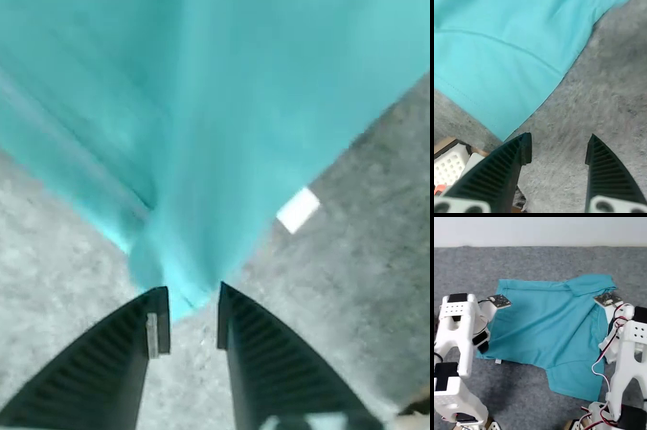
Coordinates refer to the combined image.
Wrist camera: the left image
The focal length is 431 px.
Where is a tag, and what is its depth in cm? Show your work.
Position in the image: (300, 209)
Edge pixels: (283, 225), (314, 194)
Size in the image = sqrt((314 - 283)**2 + (225 - 194)**2) = 44 px
Real size ~ 1.6 cm
Distance = focal length * real size / size in the image = 431 * 1.6 / 44 = 15.7 cm
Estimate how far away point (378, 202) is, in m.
0.163
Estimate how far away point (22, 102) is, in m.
0.128
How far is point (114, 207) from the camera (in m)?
0.147
